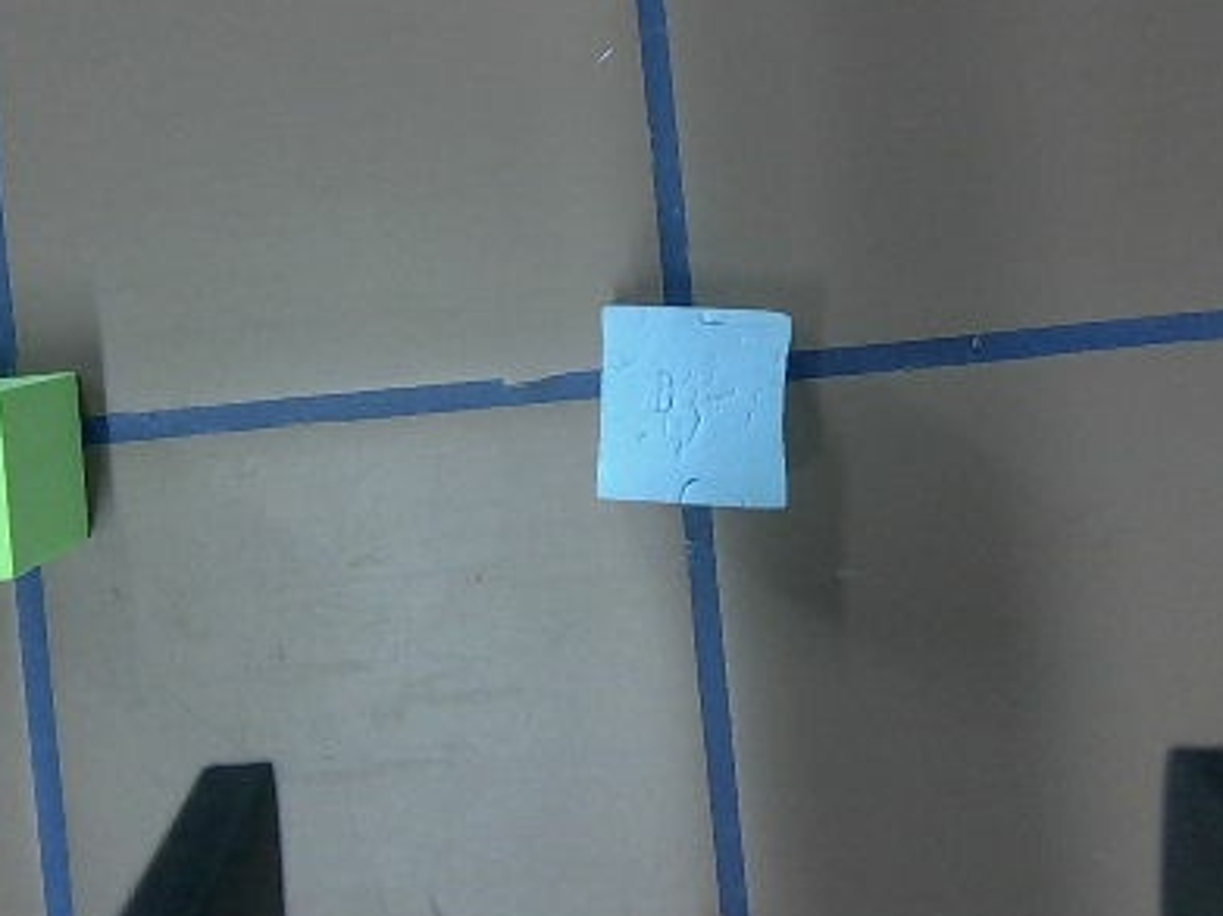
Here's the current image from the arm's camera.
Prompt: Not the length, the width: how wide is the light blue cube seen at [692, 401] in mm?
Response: About 56 mm.

